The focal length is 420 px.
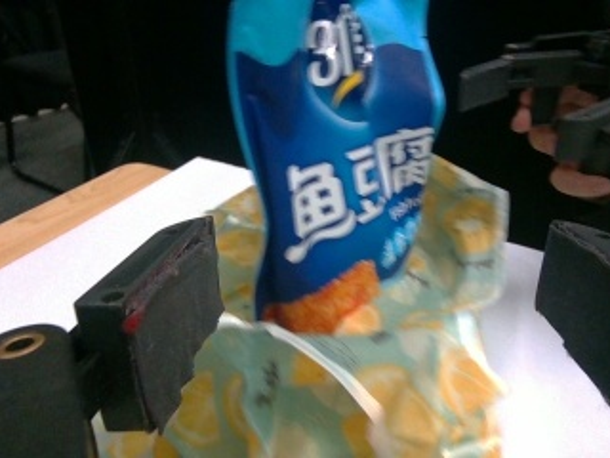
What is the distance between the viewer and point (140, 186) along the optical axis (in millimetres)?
510

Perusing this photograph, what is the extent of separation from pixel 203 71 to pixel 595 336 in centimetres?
145.0

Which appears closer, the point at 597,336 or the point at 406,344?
the point at 597,336

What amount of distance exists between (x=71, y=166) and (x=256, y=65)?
6.346 ft

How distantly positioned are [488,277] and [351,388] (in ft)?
0.58

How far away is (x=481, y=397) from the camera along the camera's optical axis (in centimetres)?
15.2

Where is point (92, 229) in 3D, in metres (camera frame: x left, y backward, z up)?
(0.194, -0.397, -0.001)

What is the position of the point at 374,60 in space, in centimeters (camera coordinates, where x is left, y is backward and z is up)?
(-3.5, -20.4, 8.4)

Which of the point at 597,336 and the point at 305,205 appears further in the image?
the point at 305,205

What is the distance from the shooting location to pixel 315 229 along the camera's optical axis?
0.597 feet

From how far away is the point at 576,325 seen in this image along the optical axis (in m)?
0.08

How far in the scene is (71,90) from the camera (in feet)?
4.58

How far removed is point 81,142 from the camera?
2016 mm

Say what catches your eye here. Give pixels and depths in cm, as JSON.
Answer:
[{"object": "lemon-print bag", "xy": [357, 380], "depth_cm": 12.1}, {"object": "snack bag", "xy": [342, 172], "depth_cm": 19.1}]

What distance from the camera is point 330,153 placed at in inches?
7.27

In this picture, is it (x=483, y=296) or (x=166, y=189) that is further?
(x=166, y=189)

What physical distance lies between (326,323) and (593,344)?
5.17 inches

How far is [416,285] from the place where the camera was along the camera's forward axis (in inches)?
9.98
